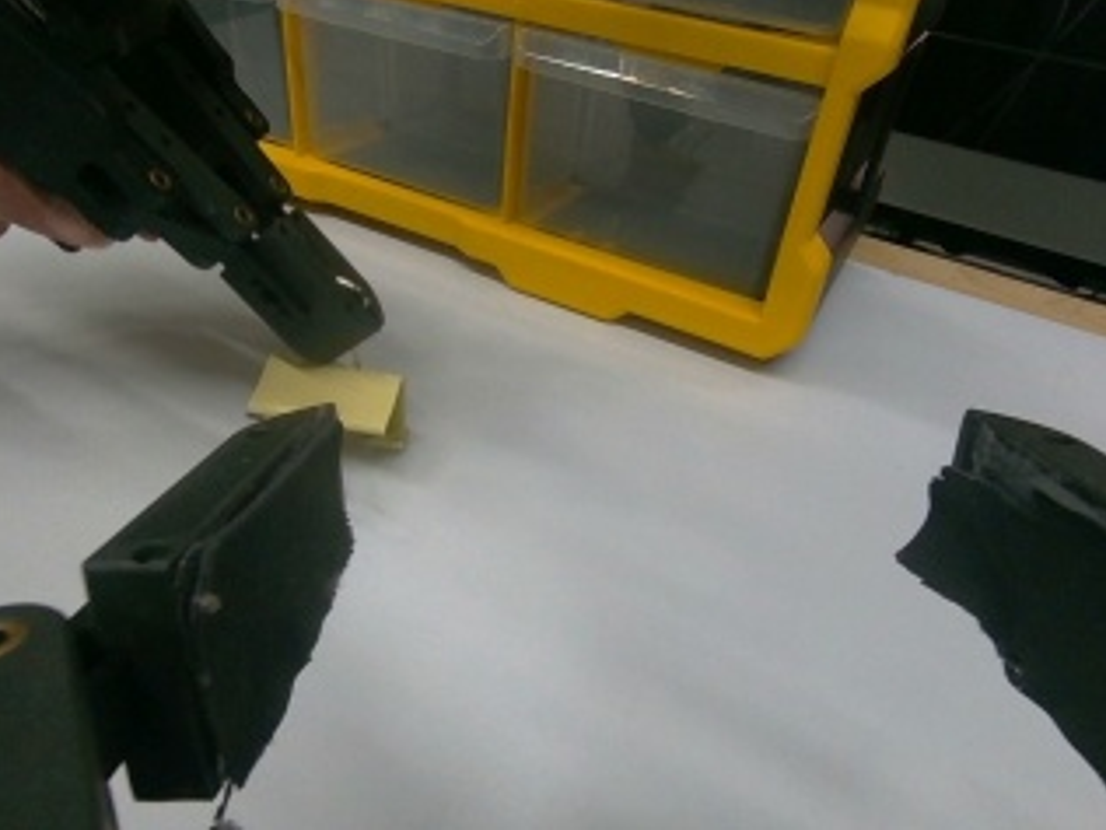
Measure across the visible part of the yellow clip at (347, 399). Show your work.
True size ≈ 4.4 cm
Opposite edges: (262, 380), (405, 413)
Apparent size = √((405 - 262)² + (413 - 380)²) = 147 px
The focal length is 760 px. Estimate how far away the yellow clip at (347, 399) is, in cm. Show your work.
Distance = focal length × true size / apparent size = 760 × 4.4 / 147 = 22.7 cm
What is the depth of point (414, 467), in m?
0.240
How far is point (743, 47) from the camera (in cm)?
25.1
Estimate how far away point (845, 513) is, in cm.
24.3
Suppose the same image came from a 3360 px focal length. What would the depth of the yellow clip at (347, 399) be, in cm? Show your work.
Distance = focal length × true size / apparent size = 3360 × 4.4 / 147 = 100.6 cm
